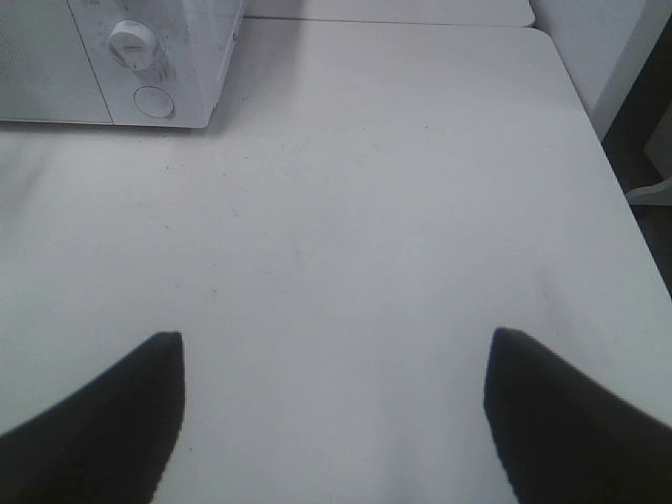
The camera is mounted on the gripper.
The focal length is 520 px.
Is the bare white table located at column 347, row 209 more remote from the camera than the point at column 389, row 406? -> Yep
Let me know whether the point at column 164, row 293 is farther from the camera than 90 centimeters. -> Nope
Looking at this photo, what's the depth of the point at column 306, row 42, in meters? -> Approx. 0.651 meters
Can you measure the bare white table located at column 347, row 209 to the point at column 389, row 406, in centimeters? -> Approx. 18.2 centimeters
